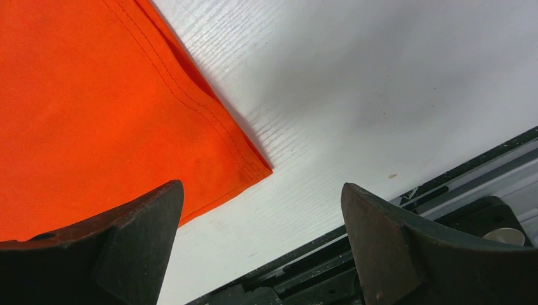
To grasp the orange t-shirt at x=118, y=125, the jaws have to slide left.
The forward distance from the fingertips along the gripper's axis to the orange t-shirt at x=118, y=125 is fifty-six millimetres.
